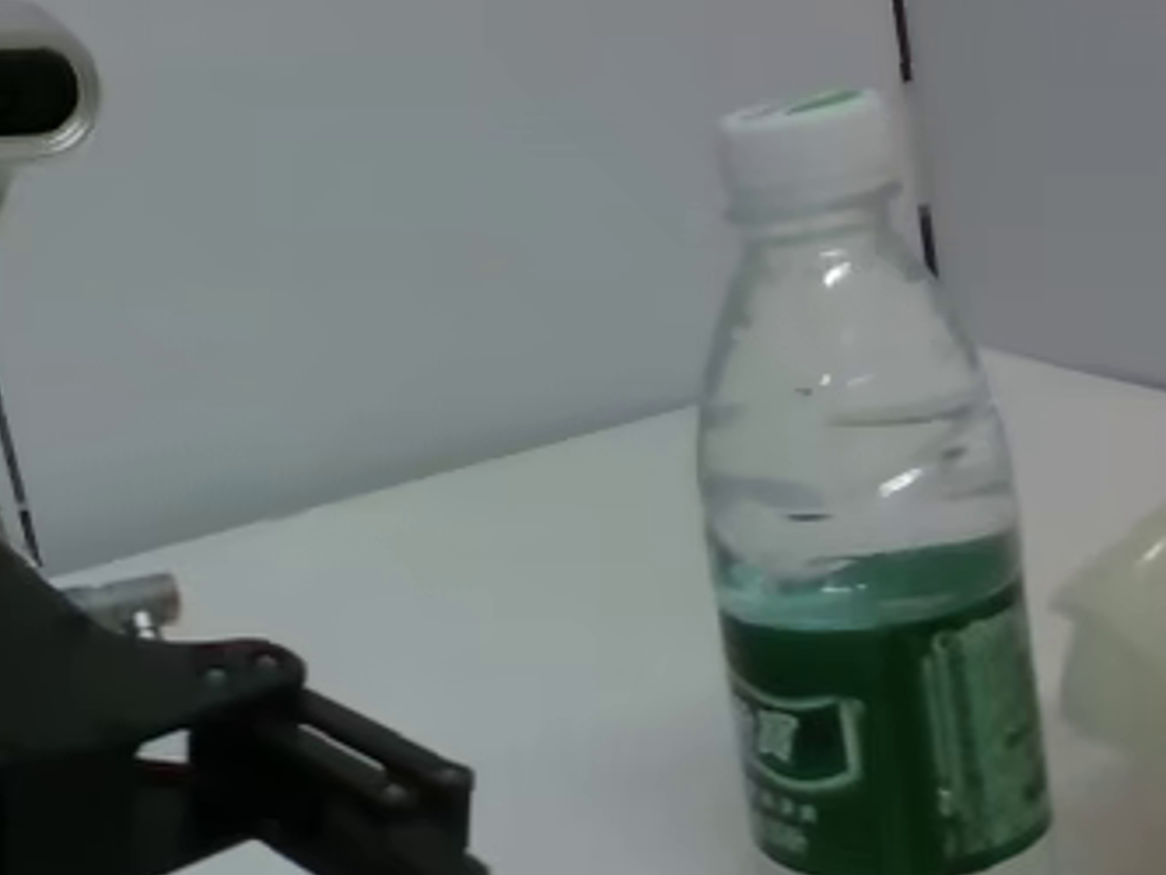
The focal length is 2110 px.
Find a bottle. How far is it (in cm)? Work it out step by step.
Position in the image: (856, 488)
Edges: (711, 568), (1017, 532)
Size in pixels = sqrt((1017 - 711)^2 + (568 - 532)^2) = 308 px
Actual size: about 5.7 cm
Distance from the camera = focal length * actual size / size in pixels = 2110 * 5.7 / 308 = 39.0 cm
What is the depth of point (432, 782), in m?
0.324
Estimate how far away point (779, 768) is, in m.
0.418
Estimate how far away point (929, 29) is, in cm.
88.1
